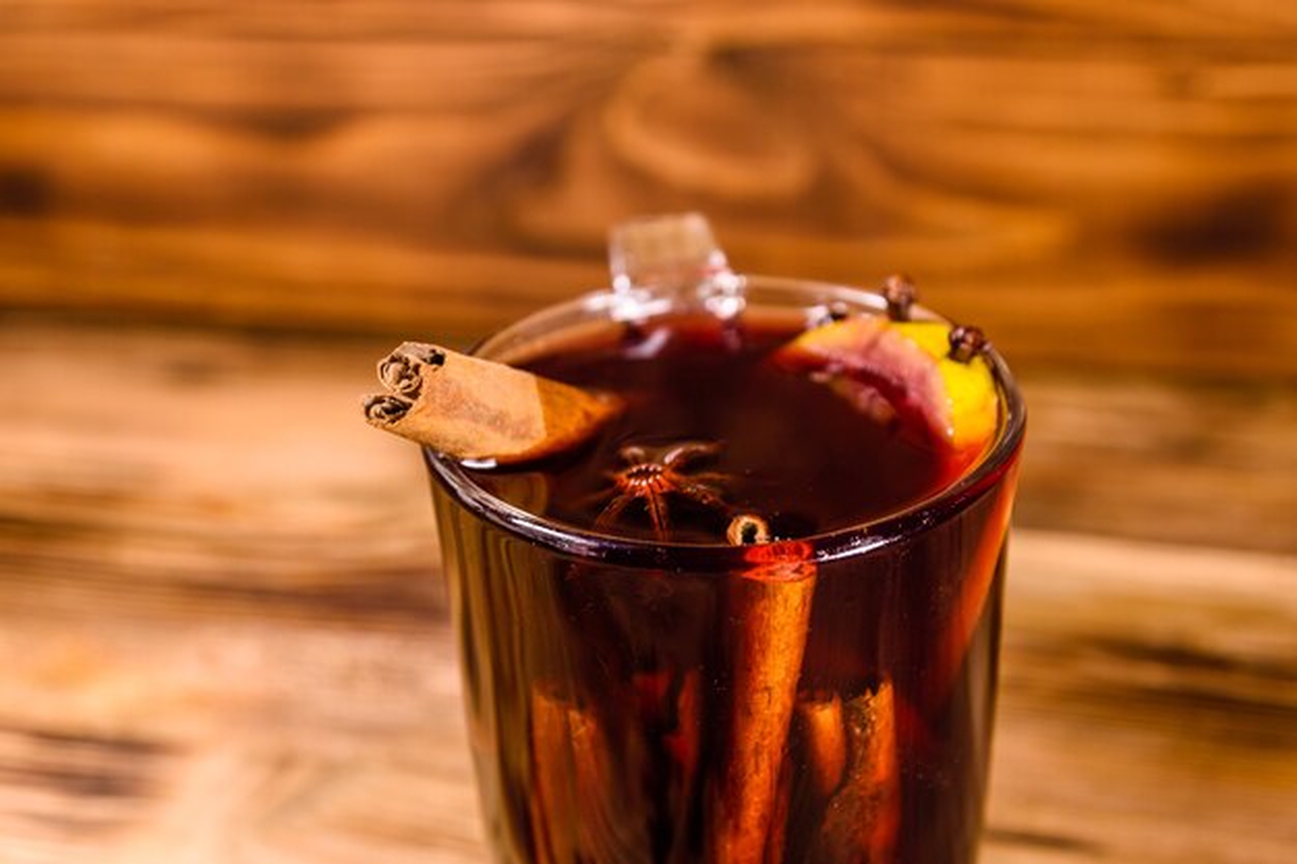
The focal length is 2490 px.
Could you tell me the width of the cinnamon stick at column 481, row 407, in cm?
Answer: 1.3 cm
Tell me how long the glass rim is, end to end.
1: 7.6 cm 2: 4.7 cm 3: 12.3 cm
Answer: 1
